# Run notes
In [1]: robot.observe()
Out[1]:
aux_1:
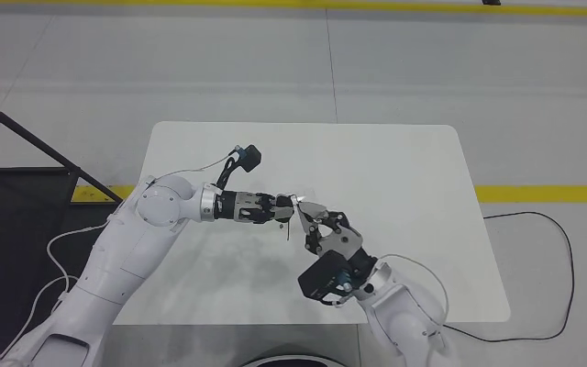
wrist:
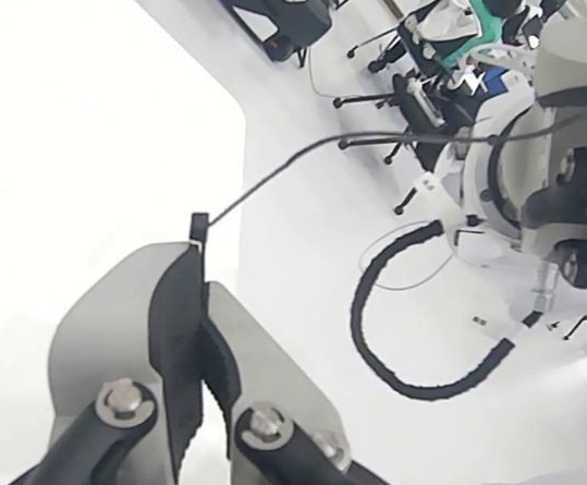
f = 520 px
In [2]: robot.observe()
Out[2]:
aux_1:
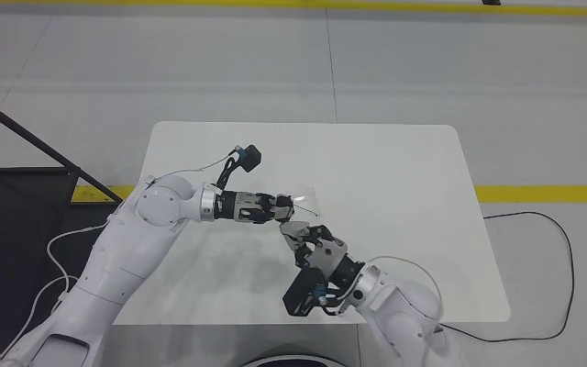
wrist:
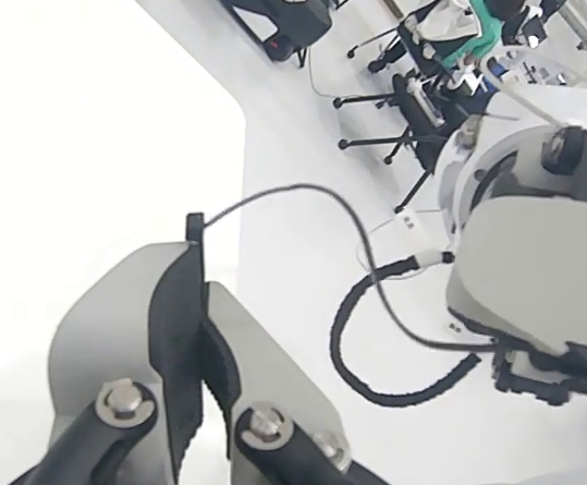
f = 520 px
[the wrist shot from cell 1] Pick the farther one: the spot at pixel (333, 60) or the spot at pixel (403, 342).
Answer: The spot at pixel (333, 60), by depth.
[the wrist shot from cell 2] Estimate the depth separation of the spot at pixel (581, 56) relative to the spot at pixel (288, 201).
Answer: 3.28 meters, approximately.
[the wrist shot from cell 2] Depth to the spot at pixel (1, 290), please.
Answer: The spot at pixel (1, 290) sits about 0.29 meters away.
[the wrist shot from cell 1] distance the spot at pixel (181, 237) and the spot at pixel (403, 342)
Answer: Best guess: 2.46 meters.
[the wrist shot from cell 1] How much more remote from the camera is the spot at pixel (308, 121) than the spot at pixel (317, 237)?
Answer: The spot at pixel (308, 121) sits 0.46 meters further back.
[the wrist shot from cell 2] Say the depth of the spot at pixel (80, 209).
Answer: Roughly 0.38 meters from the viewpoint.
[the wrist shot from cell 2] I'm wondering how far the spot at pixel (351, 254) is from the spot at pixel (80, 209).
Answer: I'd say 2.43 meters.
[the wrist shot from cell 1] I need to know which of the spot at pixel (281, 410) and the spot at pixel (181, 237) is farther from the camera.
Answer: That's the spot at pixel (181, 237).
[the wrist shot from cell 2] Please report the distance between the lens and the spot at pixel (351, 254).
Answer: The spot at pixel (351, 254) sits about 2.77 meters away.
